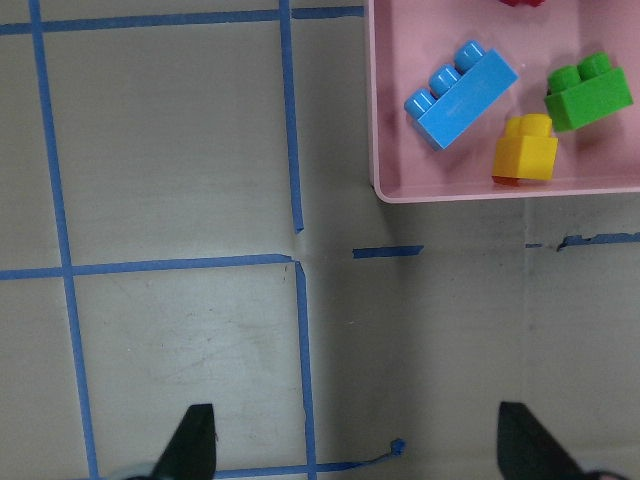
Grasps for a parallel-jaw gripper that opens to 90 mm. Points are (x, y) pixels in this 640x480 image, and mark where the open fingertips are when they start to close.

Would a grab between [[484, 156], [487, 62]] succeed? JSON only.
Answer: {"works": false, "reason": "finger_hits_object"}

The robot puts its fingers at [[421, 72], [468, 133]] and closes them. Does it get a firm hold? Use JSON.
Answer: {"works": true}

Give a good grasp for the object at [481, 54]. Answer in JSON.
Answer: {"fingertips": [[424, 66], [479, 125]]}

